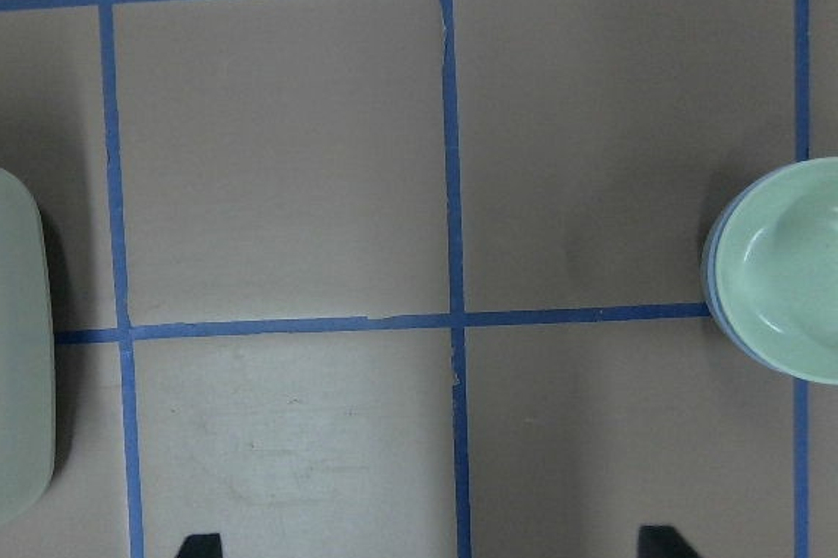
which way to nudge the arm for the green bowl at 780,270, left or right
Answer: Should be right.
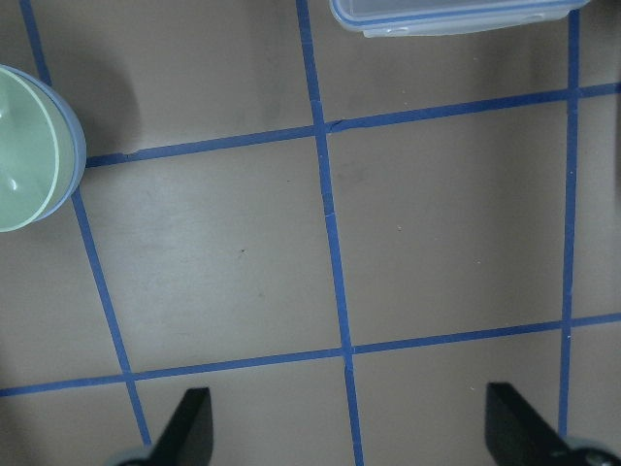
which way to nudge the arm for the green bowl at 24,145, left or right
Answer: Should be left.
